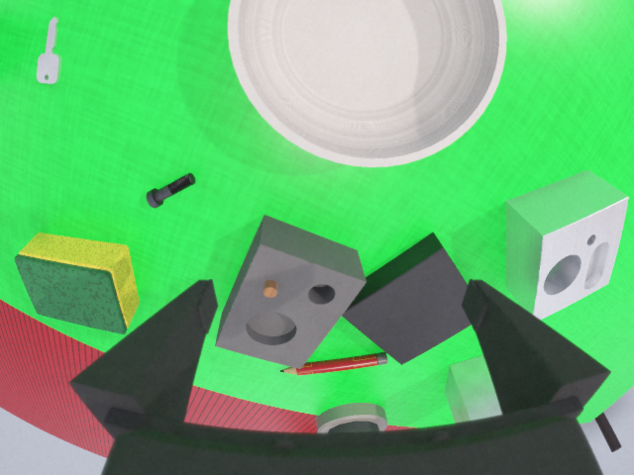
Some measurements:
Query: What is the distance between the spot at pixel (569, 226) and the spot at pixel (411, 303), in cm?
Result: 12.9 cm
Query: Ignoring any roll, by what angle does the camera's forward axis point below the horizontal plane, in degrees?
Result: 57°
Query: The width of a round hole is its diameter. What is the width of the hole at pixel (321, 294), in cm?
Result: 1.8 cm
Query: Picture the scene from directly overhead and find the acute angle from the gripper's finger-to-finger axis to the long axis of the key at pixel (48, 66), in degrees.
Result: 72°
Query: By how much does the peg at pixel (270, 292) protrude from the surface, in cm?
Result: 0.7 cm
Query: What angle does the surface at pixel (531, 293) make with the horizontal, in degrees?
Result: 89°
